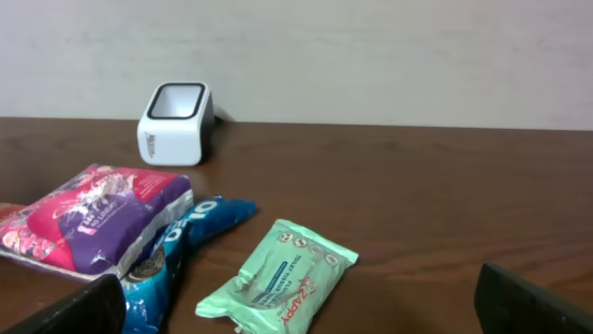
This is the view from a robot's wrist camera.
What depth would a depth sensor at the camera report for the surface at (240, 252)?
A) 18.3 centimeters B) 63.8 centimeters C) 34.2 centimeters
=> C) 34.2 centimeters
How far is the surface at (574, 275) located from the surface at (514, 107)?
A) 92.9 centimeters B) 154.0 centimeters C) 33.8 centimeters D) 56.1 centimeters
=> C) 33.8 centimeters
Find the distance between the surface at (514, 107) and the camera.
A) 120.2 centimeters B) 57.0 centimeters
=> B) 57.0 centimeters
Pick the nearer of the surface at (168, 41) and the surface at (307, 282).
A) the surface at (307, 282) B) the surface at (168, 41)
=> A) the surface at (307, 282)
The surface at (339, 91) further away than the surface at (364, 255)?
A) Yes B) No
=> A) Yes
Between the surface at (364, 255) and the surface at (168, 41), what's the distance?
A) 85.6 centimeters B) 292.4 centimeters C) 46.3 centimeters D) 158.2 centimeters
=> C) 46.3 centimeters
